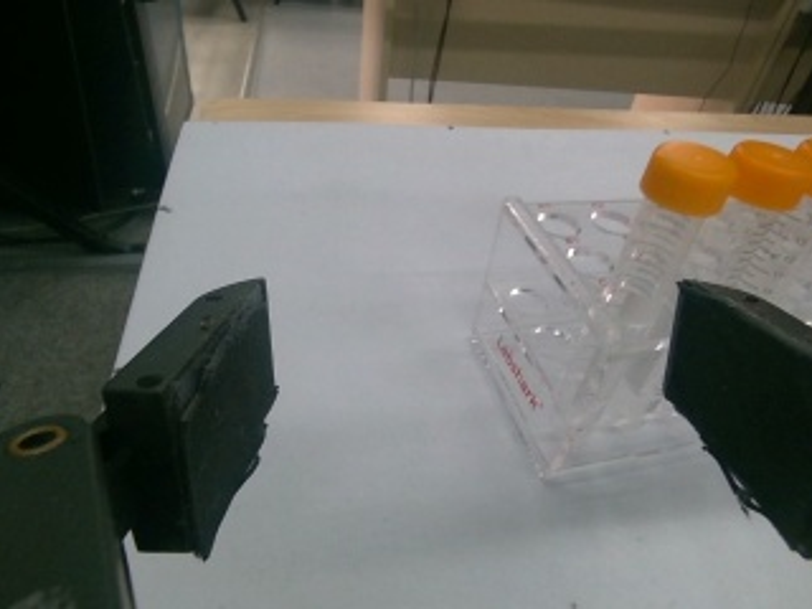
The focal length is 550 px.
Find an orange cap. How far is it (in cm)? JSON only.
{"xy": [688, 178], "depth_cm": 13.3}
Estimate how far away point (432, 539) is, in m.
0.181
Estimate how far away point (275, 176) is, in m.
0.351
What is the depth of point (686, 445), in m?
0.222
